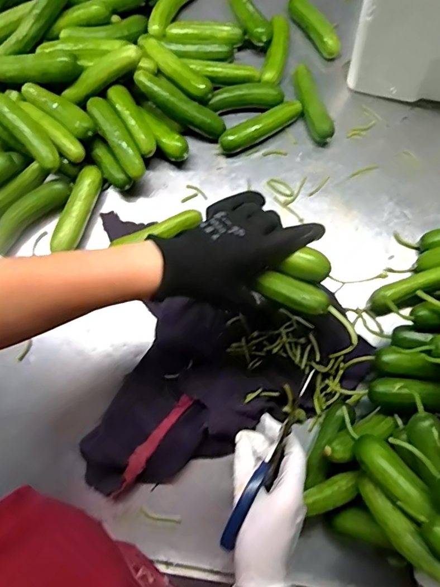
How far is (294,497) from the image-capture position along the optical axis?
0.379 m

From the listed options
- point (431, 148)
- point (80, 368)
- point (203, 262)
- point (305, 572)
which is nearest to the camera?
point (203, 262)

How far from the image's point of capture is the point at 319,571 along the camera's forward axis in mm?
471

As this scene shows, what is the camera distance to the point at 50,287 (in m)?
0.347

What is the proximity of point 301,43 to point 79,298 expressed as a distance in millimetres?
538

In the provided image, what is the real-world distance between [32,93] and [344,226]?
44.8cm

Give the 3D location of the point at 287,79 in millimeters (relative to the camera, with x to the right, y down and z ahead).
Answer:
(99, -311, 638)

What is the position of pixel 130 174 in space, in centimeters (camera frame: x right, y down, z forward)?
(-11.2, -15.0, 55.2)

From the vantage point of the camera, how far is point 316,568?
18.55 inches

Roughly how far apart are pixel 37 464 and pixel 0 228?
29.7cm

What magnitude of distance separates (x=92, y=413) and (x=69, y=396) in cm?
3.7

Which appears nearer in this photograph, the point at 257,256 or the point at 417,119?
the point at 257,256

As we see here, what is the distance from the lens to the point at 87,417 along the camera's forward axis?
1.735 feet

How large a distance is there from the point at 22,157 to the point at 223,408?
16.66 inches

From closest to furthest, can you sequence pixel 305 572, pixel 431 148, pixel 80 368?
pixel 305 572
pixel 80 368
pixel 431 148

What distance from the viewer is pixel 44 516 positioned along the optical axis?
288mm

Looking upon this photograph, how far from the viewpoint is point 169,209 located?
1.936 feet

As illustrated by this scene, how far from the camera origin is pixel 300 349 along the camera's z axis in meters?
0.517

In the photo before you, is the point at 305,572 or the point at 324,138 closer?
the point at 305,572

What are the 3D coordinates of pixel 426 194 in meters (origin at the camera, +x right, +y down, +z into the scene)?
(0.278, -0.133, 0.589)

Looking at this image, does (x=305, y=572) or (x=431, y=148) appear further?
(x=431, y=148)

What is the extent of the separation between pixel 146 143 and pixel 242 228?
24.8cm

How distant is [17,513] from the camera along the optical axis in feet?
0.894
